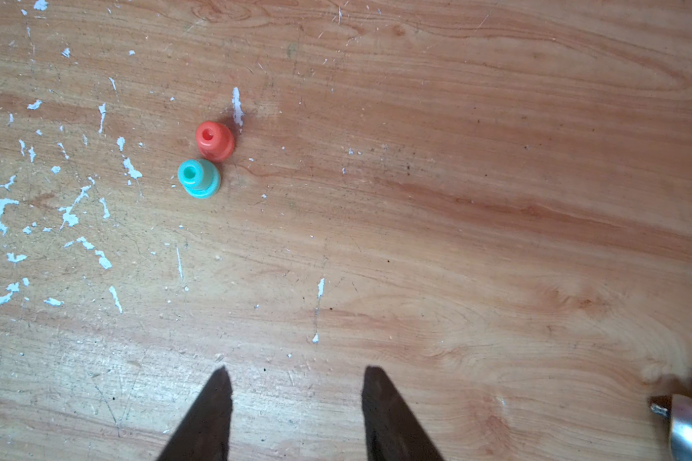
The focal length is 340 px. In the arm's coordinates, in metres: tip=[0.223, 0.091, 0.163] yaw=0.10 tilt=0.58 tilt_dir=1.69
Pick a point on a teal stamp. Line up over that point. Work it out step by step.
Teal stamp: pixel (198, 178)
Spot straight below the gripper: (302, 295)
Gap right in the picture ≈ -0.067 m
Gap up in the picture ≈ 0.074 m
Picture right, in the arm's axes = (cos(yaw), sin(yaw)) = (cos(0.10), sin(0.10)) = (0.995, 0.100)
Picture up, in the arm's axes = (-sin(yaw), cos(yaw)) = (-0.100, 0.995)
Move = gap right × picture right + gap up × picture up = -0.067 × (0.995, 0.100) + 0.074 × (-0.100, 0.995) = (-0.074, 0.067) m
Target = tip + move = (0.223, 0.091) + (-0.074, 0.067) = (0.149, 0.158) m
Length of the move = √((-0.074)² + 0.067²) = 0.100 m
Lined up before moving (within 0.02 m)? 0.100 ≥ 0.02, so no
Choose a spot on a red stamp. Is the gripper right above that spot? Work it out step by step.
Red stamp: pixel (213, 140)
Spot straight below the gripper: (302, 295)
Gap right in the picture ≈ -0.058 m
Gap up in the picture ≈ 0.097 m
Picture right, in the arm's axes = (cos(yaw), sin(yaw)) = (cos(0.10), sin(0.10)) = (0.995, 0.100)
Picture up, in the arm's axes = (-sin(yaw), cos(yaw)) = (-0.100, 0.995)
Move = gap right × picture right + gap up × picture up = -0.058 × (0.995, 0.100) + 0.097 × (-0.100, 0.995) = (-0.067, 0.091) m
Target = tip + move = (0.223, 0.091) + (-0.067, 0.091) = (0.156, 0.182) m
Length of the move = √((-0.067)² + 0.091²) = 0.113 m
Lined up (within 0.02 m)? 0.113 ≥ 0.02, so no
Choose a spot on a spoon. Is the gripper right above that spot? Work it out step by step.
Spoon: pixel (688, 434)
Spot straight below the gripper: (302, 295)
Gap right in the picture ≈ 0.249 m
Gap up in the picture ≈ -0.075 m
Picture right, in the arm's axes = (cos(yaw), sin(yaw)) = (cos(0.10), sin(0.10)) = (0.995, 0.100)
Picture up, in the arm's axes = (-sin(yaw), cos(yaw)) = (-0.100, 0.995)
Move = gap right × picture right + gap up × picture up = 0.249 × (0.995, 0.100) + (-0.075) × (-0.100, 0.995) = (0.255, -0.050) m
Target = tip + move = (0.223, 0.091) + (0.255, -0.050) = (0.478, 0.041) m
Length of the move = √(0.255² + (-0.050)²) = 0.260 m
Lined up (within 0.02 m)? 0.260 ≥ 0.02, so no
